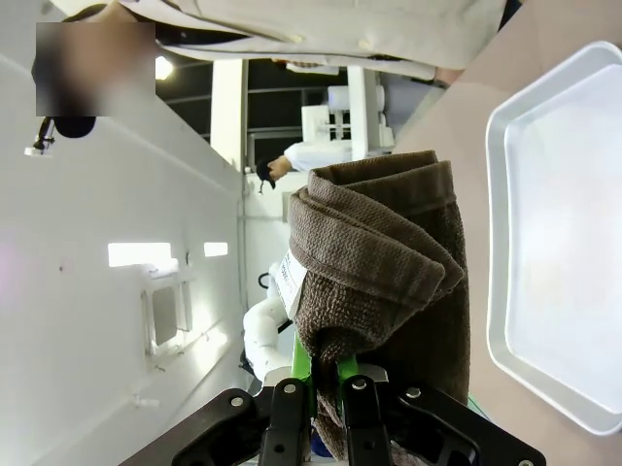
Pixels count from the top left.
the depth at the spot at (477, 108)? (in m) 0.53 m.
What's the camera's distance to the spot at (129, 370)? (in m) 2.35 m.
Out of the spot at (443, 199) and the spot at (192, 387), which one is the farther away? The spot at (192, 387).
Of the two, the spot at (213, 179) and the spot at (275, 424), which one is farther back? The spot at (213, 179).
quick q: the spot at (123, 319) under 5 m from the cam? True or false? True.
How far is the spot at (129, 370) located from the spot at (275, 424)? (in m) 2.81 m.
